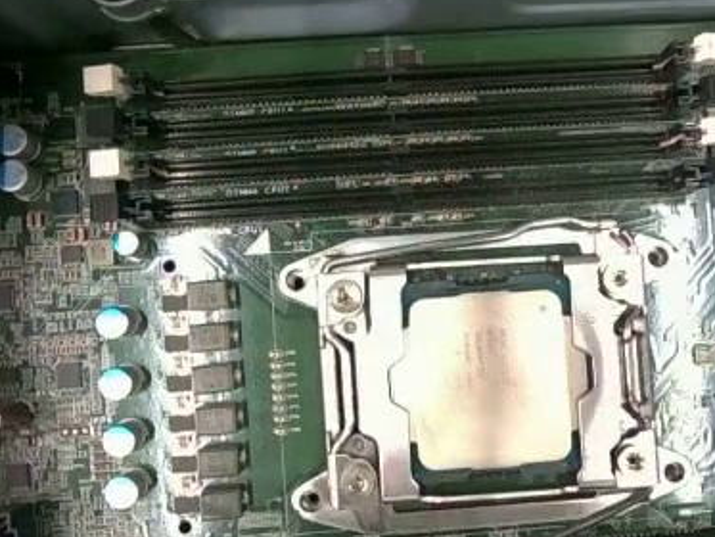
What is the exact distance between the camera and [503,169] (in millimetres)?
196

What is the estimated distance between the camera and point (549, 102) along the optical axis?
0.638 feet

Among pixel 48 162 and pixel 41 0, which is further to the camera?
pixel 48 162

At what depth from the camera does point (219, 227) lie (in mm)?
198

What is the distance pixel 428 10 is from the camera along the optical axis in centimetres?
19.1

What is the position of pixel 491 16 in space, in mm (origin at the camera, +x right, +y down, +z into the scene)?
(34, -65, 194)

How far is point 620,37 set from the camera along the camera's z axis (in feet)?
0.642

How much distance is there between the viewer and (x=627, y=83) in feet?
0.639

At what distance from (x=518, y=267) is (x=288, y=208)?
6.0cm

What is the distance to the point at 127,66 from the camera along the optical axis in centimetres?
20.1

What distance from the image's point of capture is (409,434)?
0.612 feet

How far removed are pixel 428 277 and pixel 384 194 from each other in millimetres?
24

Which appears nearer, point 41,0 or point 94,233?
point 41,0

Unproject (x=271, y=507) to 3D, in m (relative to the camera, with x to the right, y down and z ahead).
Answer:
(-0.022, 0.060, 0.193)

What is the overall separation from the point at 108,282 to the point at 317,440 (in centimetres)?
6.6

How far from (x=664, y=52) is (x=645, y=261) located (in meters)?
0.054
